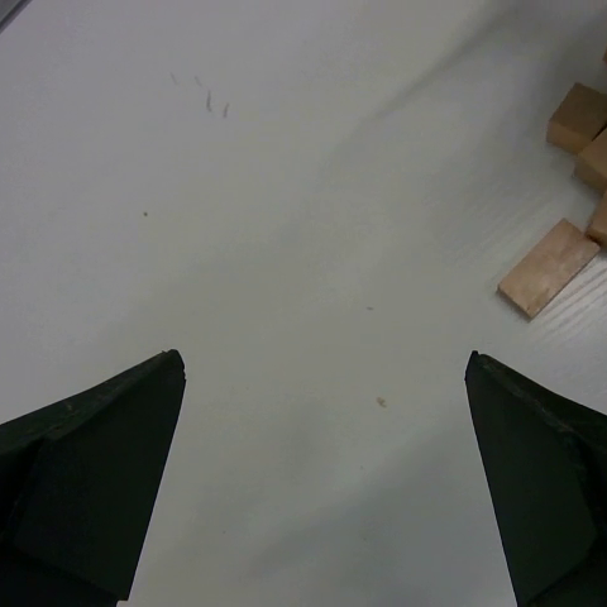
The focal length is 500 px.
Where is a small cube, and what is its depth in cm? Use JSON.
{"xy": [586, 110], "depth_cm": 25.0}
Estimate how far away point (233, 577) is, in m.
0.301
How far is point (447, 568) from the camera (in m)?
0.263
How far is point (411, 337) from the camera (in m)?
0.286
